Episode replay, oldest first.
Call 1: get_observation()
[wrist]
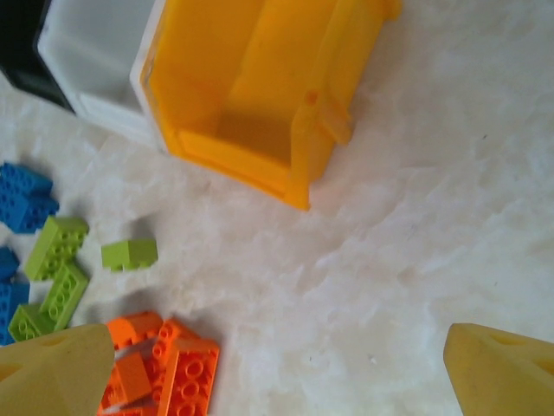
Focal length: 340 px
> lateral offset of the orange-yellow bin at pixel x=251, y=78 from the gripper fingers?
2.0 centimeters to the left
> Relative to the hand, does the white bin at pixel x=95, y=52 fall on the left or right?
left
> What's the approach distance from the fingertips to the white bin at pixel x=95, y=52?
approx. 24.3 centimeters
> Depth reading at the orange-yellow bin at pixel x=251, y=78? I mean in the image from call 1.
approx. 26.9 centimeters
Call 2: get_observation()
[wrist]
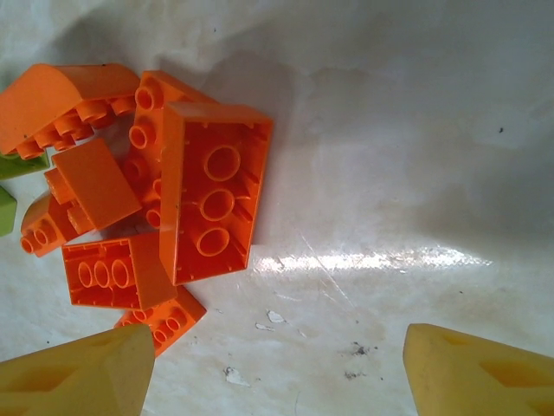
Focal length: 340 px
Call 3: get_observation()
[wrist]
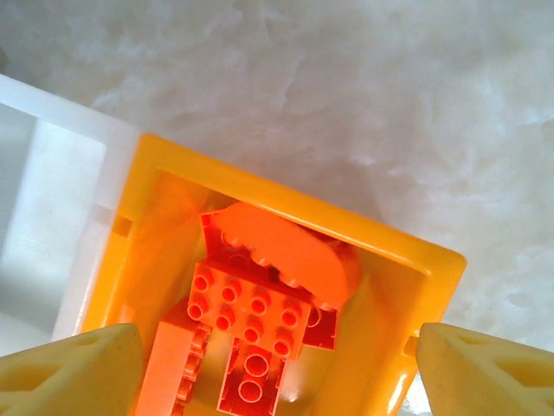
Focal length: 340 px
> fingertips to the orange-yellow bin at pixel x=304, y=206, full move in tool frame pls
0.9 centimeters to the right, 2.4 centimeters up, 3.6 centimeters forward
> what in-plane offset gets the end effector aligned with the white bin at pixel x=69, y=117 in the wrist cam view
7.6 centimeters to the left, 5.0 centimeters up
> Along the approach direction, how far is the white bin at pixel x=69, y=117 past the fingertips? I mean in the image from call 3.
approx. 5.7 centimeters
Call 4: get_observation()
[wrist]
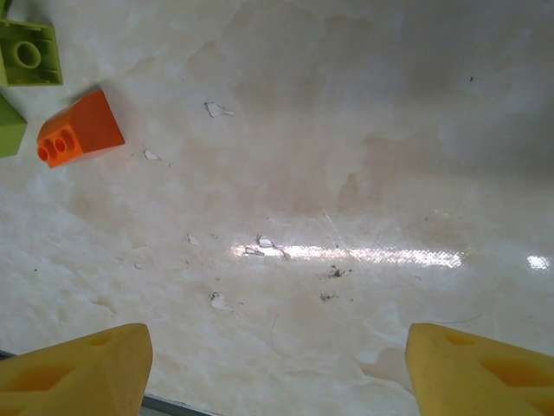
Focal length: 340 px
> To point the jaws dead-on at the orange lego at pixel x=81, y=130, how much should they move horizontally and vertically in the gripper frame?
10.2 centimeters to the left, 3.4 centimeters up
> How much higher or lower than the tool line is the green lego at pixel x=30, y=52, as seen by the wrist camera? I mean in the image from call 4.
7.1 centimeters up
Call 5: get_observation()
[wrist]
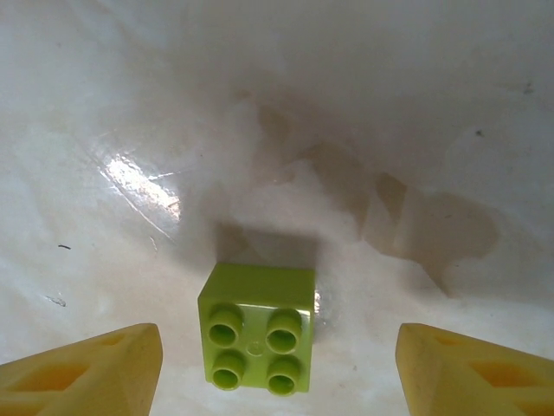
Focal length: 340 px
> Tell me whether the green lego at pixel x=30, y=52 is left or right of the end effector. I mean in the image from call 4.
left
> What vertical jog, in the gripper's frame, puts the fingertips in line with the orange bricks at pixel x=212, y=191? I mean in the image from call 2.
2.8 centimeters up
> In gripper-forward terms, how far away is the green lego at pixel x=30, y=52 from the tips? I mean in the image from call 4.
approx. 13.6 centimeters
